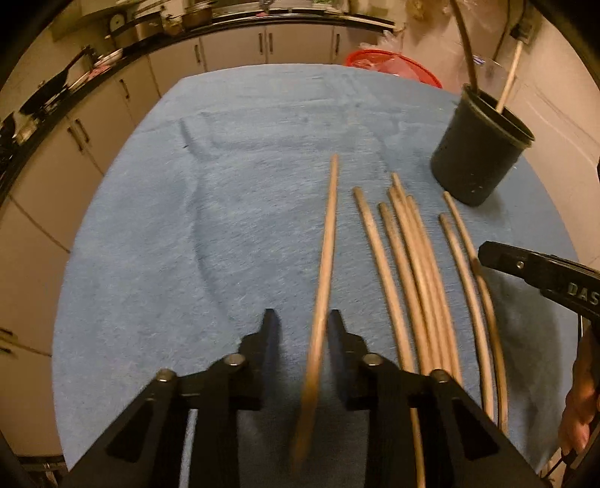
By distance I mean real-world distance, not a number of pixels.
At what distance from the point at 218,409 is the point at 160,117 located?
35.6 centimetres

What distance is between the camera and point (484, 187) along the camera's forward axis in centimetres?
15.8

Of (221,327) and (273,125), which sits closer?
(221,327)

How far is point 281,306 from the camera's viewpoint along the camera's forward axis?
0.134 m

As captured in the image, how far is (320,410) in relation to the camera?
107 mm

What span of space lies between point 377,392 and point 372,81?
1.473 feet

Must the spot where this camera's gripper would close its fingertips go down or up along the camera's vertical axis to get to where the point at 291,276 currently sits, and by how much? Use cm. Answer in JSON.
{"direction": "up", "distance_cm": 2.3}

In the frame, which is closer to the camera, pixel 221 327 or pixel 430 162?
pixel 221 327

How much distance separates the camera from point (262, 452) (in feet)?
0.307

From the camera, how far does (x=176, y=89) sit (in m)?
0.293

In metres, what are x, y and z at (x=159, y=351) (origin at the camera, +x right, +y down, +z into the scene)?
(-0.087, 0.058, 0.116)

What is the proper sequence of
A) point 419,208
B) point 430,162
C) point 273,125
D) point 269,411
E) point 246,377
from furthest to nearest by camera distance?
1. point 273,125
2. point 430,162
3. point 419,208
4. point 269,411
5. point 246,377

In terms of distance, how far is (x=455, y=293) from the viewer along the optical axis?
140 millimetres

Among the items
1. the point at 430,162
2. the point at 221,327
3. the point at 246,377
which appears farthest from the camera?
the point at 430,162

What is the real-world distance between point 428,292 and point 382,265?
0.037 meters

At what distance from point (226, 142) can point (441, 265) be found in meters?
0.225

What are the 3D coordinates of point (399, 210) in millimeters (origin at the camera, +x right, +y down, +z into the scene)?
(78, -37, 166)

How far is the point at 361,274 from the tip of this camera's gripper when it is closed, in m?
0.049

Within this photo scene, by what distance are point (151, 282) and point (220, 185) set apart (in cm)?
9.4

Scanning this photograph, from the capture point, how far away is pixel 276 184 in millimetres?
177

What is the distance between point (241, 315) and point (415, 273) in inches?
4.60

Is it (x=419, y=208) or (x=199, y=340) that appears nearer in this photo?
(x=199, y=340)

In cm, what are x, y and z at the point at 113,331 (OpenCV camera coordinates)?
(-13.2, 5.2, 11.7)

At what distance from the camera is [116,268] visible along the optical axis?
13.9 cm

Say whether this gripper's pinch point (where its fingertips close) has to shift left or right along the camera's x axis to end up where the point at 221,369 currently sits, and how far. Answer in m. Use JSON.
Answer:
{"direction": "left", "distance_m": 0.027}

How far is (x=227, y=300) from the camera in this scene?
5.28 inches

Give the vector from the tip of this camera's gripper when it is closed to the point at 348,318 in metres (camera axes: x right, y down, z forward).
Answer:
(0.029, 0.001, 0.002)
